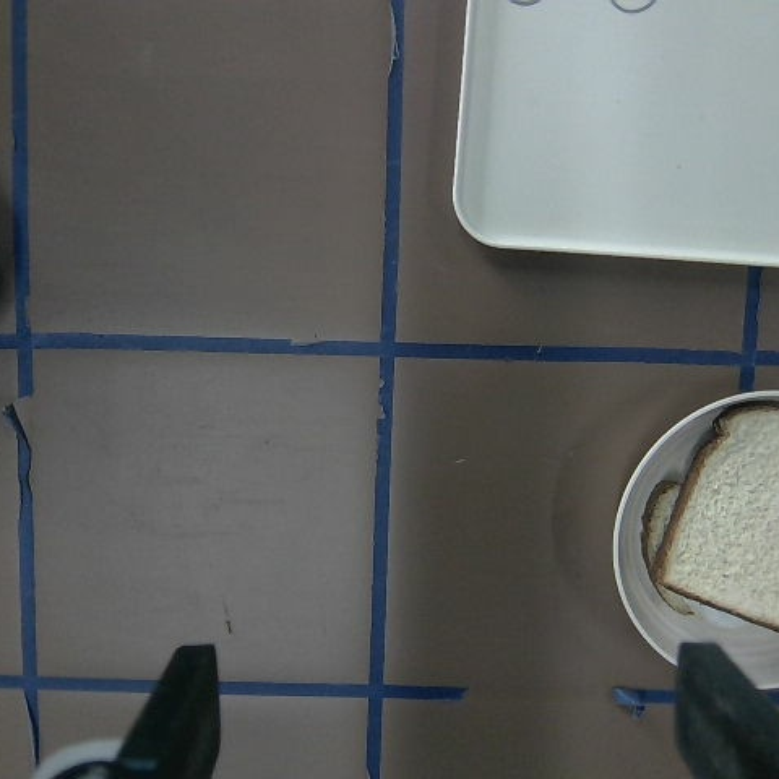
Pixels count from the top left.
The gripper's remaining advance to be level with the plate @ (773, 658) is 33 centimetres.
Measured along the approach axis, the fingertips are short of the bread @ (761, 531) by 31 centimetres.
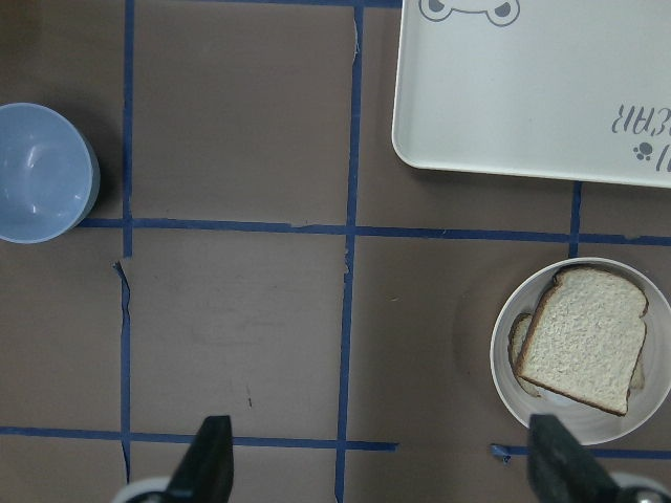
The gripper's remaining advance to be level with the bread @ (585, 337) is 33 centimetres.
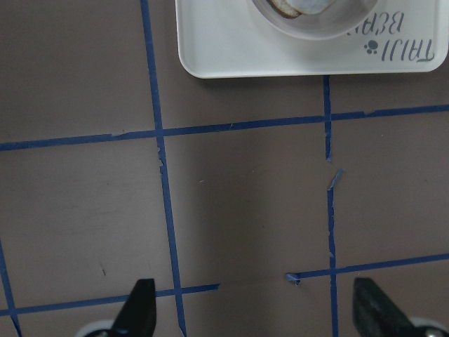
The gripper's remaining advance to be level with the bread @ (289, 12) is 31 centimetres.
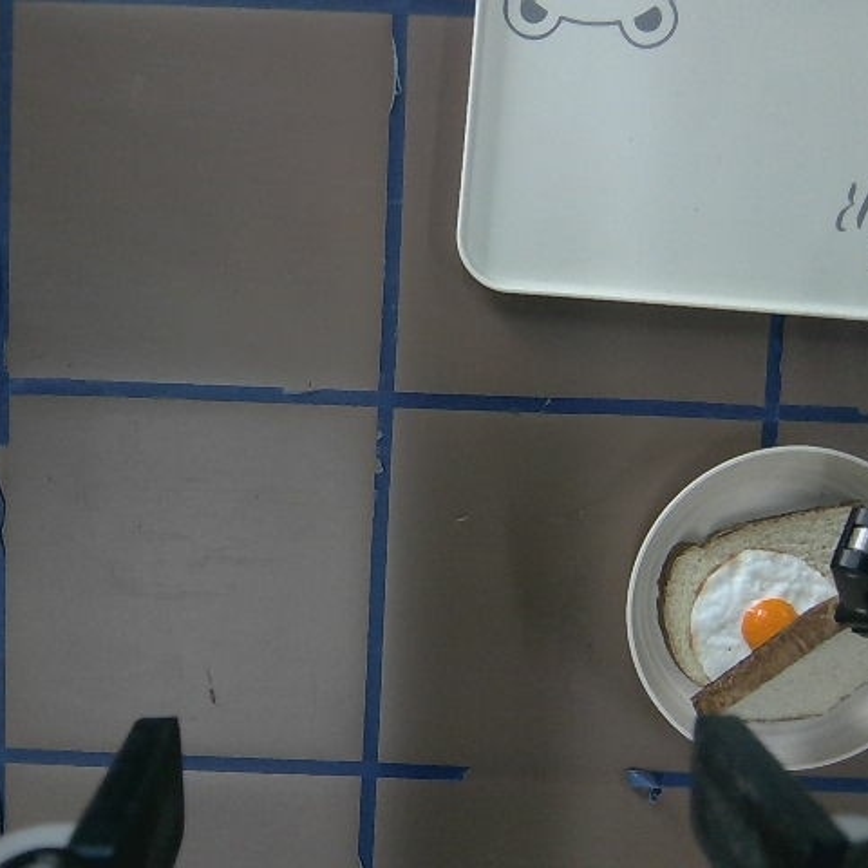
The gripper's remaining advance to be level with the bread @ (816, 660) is 30 centimetres.
